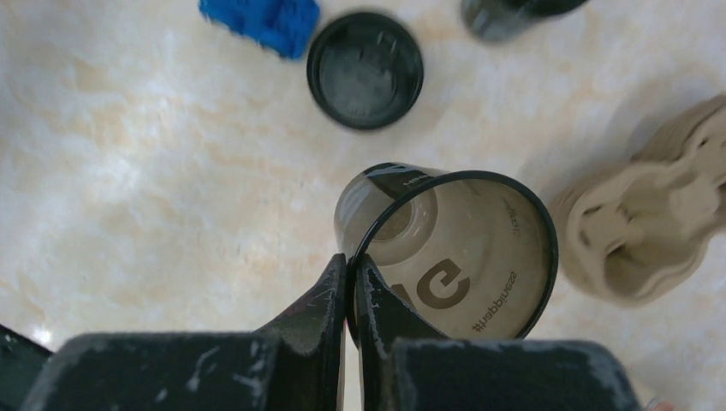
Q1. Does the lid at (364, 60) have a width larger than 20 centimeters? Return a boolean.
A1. False

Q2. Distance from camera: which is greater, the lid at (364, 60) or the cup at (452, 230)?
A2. The lid is the farther one.

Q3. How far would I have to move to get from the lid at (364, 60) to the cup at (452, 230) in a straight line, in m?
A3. The distance is about 0.182 meters.

